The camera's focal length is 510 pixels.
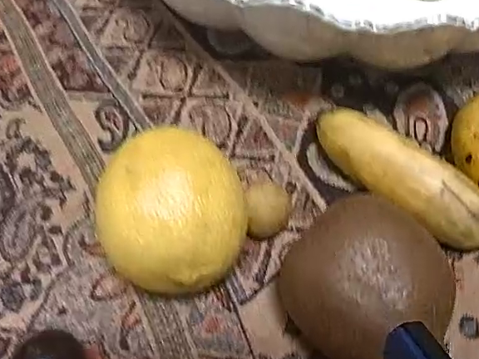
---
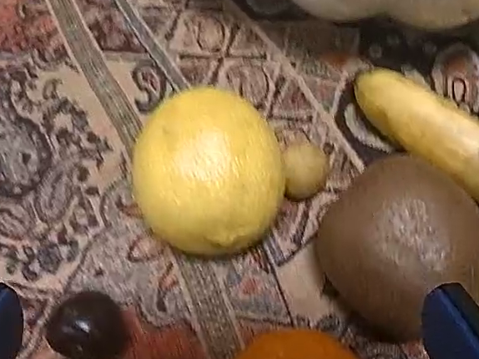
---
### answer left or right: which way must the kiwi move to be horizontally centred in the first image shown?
left

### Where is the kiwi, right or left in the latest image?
right

